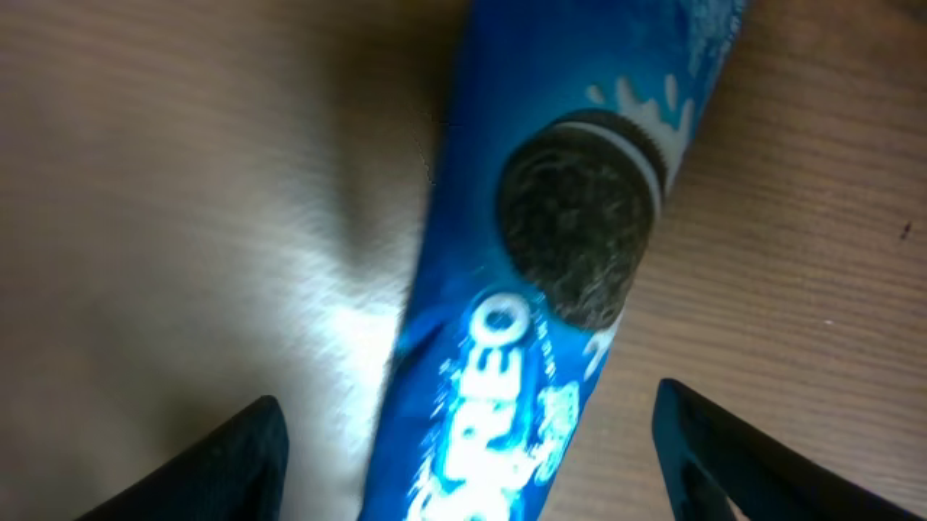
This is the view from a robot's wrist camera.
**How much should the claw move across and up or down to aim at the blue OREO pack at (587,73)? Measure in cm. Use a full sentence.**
Getting the TCP in line with the blue OREO pack at (587,73) takes 2.4 cm to the right and 6.6 cm up.

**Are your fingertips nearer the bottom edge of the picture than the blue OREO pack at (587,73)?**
Yes.

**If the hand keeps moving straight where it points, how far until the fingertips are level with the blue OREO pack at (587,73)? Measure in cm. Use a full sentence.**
The forward distance from the fingertips along the gripper's axis to the blue OREO pack at (587,73) is 2.4 cm.

